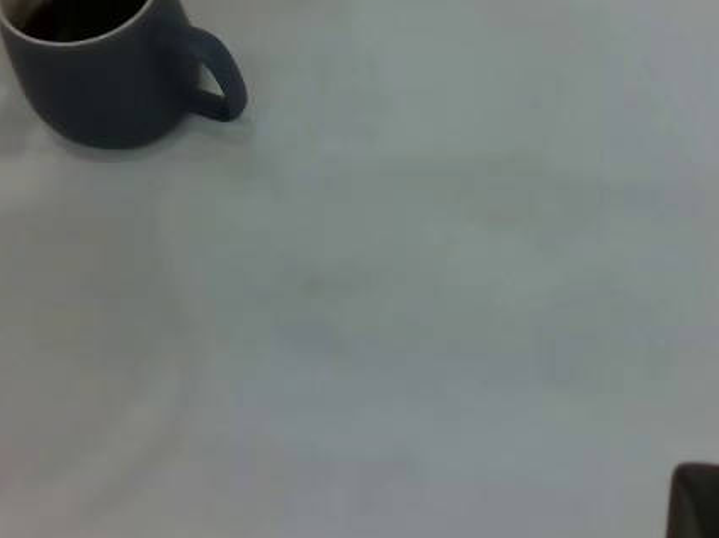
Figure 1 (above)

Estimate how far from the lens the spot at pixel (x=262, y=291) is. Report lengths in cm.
54.2 centimeters
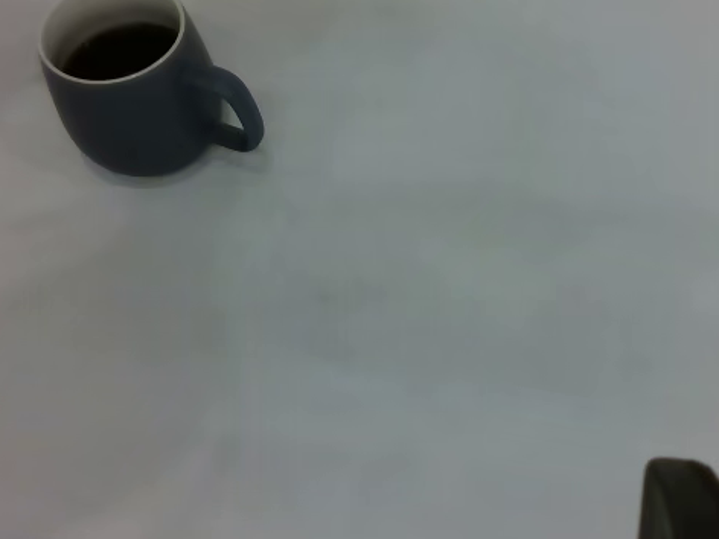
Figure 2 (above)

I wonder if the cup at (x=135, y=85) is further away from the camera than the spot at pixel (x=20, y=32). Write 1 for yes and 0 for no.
0
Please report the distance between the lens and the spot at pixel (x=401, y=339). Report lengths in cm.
52.8 centimeters
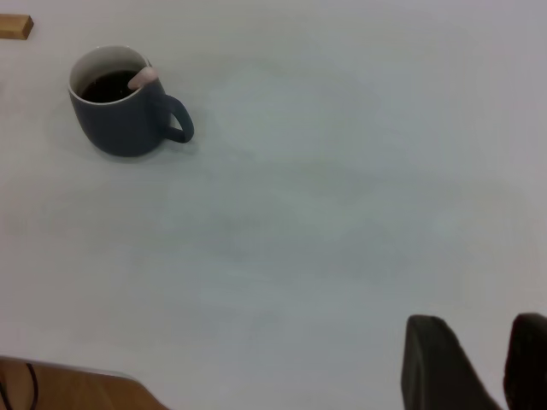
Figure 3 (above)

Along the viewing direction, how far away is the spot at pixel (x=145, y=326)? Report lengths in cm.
48.6 centimeters
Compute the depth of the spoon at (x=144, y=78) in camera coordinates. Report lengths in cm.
52.0 centimeters
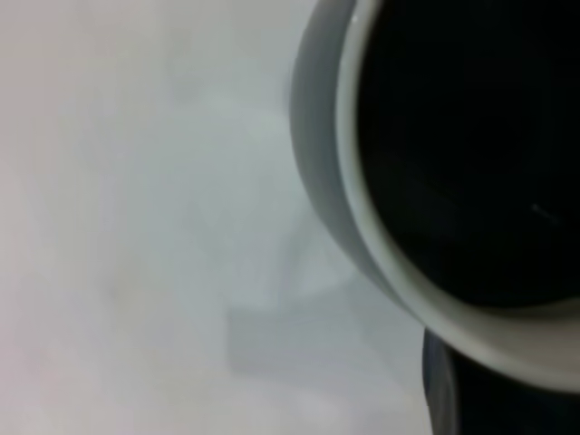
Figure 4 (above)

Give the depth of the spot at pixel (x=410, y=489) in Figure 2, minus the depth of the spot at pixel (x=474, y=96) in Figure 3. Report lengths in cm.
-15.1 centimeters
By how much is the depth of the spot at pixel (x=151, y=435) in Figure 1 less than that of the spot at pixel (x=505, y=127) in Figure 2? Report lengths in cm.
10.1 centimeters
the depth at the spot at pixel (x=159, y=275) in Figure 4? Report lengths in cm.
19.0 centimeters
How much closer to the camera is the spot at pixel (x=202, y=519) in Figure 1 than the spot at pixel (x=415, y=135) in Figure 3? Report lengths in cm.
12.2 centimeters
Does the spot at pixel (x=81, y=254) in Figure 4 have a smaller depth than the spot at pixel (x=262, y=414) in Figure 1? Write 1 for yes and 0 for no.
1
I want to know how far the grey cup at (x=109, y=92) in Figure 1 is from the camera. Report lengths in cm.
54.2 centimeters
